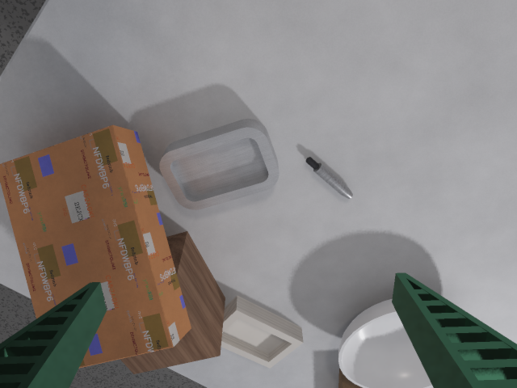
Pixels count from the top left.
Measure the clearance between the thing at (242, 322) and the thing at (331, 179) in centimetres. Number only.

15.4

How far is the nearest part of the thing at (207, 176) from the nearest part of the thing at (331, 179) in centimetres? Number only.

2.2

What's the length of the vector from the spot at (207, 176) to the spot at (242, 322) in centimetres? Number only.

17.9

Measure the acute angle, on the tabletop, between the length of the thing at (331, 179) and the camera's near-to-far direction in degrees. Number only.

47

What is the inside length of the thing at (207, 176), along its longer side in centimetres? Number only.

6.9

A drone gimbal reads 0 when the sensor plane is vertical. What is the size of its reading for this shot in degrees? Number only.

57

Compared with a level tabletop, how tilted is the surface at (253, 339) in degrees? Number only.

0

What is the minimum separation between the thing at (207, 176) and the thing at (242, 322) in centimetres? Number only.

12.1

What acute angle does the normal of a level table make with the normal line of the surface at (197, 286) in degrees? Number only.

90

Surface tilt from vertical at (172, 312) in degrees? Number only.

0

